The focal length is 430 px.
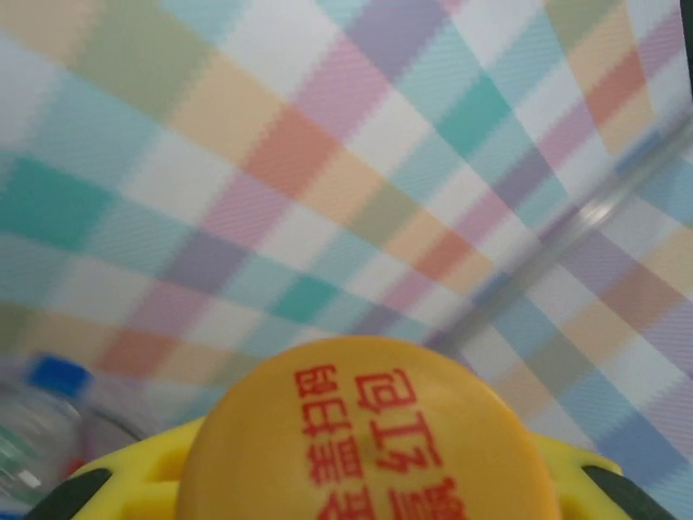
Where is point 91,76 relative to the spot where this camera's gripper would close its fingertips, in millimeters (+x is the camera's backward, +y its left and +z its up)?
(-263, 211, 191)

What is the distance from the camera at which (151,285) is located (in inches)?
20.39

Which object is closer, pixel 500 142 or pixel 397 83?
pixel 397 83

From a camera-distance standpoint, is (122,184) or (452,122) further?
(452,122)

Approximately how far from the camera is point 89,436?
1.168 feet

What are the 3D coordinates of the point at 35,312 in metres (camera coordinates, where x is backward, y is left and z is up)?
(-0.477, 0.346, -0.058)

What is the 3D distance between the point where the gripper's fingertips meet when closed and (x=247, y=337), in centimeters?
58.3

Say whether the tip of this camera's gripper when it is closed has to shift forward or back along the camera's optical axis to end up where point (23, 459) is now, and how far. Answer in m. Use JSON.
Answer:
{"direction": "forward", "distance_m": 0.245}

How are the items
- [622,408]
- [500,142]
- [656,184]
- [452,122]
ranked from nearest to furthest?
[452,122]
[500,142]
[622,408]
[656,184]

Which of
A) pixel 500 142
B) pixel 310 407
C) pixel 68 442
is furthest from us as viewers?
pixel 500 142

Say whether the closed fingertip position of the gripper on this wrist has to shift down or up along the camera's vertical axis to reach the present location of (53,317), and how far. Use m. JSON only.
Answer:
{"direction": "down", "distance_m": 0.031}

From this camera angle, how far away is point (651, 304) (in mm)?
694

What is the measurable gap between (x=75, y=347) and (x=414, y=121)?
50.8cm

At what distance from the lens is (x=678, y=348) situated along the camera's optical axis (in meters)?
0.654

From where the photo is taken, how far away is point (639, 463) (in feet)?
2.109

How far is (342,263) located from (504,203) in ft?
0.951

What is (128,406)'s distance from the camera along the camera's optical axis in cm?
64.1

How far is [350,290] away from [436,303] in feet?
0.708

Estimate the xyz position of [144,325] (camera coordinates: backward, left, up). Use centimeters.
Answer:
(-55.5, 25.7, -8.4)

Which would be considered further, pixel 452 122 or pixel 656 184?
pixel 656 184

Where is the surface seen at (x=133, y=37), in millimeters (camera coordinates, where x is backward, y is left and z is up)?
(-349, 172, 186)

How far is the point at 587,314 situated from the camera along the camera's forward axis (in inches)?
29.66

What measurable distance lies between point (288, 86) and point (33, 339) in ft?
1.373

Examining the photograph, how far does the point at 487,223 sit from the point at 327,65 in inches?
16.06

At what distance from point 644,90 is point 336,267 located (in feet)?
1.810

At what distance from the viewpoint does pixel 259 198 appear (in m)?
0.501

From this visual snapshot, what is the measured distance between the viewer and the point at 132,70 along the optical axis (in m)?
0.364
